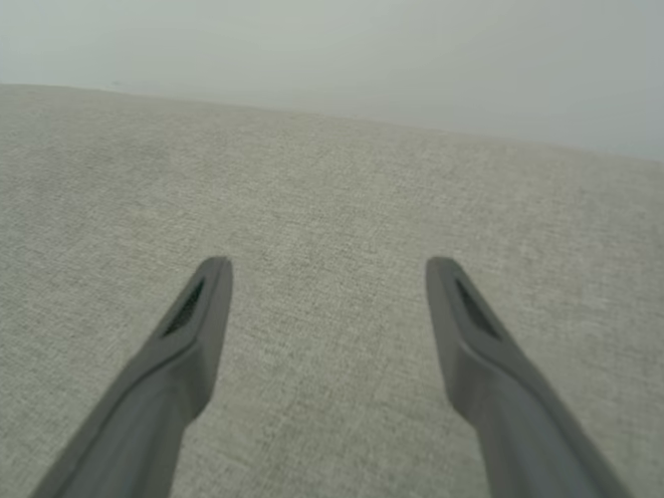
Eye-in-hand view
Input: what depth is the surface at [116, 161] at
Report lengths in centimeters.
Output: About 28.7 centimeters from the camera.
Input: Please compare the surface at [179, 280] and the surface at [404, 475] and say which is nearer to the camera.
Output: Should be the surface at [404, 475].
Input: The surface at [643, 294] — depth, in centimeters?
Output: 17.5 centimeters from the camera.
